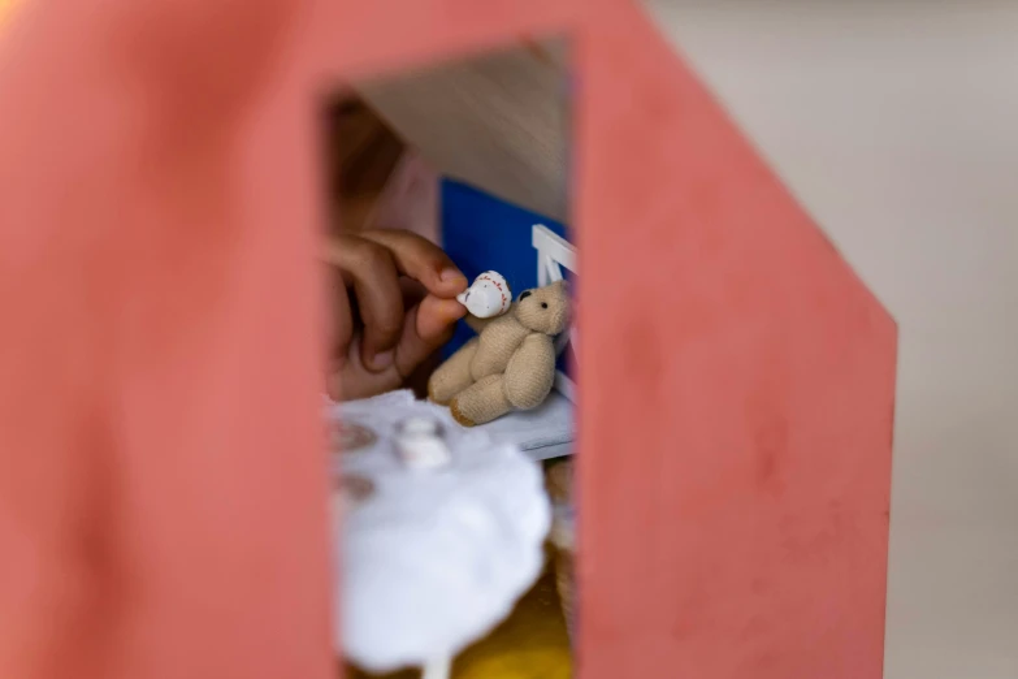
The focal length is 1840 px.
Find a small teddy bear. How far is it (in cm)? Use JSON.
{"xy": [505, 359], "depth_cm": 57.7}
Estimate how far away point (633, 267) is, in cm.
47.4
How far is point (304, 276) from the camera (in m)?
0.433
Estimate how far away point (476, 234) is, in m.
0.643
